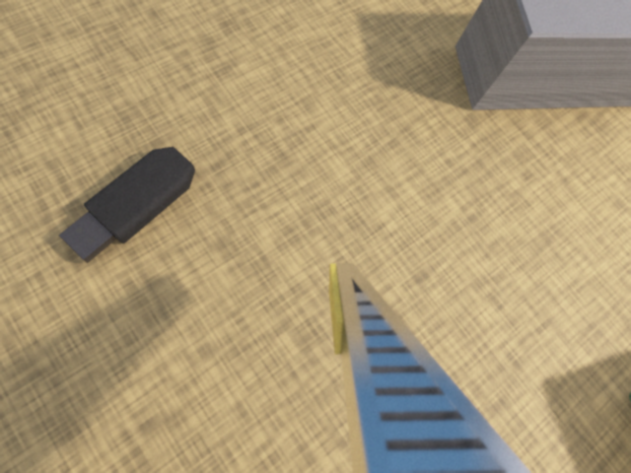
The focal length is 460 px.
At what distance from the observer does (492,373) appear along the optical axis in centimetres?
15.9

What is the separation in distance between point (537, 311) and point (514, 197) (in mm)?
46

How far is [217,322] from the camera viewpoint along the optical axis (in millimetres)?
151

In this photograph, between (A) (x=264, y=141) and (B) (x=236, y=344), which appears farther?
(A) (x=264, y=141)

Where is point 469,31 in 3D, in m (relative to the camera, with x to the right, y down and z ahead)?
(0.065, -0.086, 0.192)

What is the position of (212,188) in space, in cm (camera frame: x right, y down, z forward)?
(-3.8, -1.7, 16.7)

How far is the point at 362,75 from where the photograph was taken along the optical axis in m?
0.194

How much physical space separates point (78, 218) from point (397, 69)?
0.140 metres

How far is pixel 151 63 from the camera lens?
0.181 meters

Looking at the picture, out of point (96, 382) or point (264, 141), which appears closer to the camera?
point (96, 382)

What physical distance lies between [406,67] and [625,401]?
0.154 metres

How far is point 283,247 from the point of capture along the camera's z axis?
163mm

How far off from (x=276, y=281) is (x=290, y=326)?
0.054 ft

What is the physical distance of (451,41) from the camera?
0.680ft

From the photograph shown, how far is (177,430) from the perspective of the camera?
0.139 m

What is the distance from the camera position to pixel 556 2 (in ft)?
0.530

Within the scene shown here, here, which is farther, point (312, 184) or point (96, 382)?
point (312, 184)
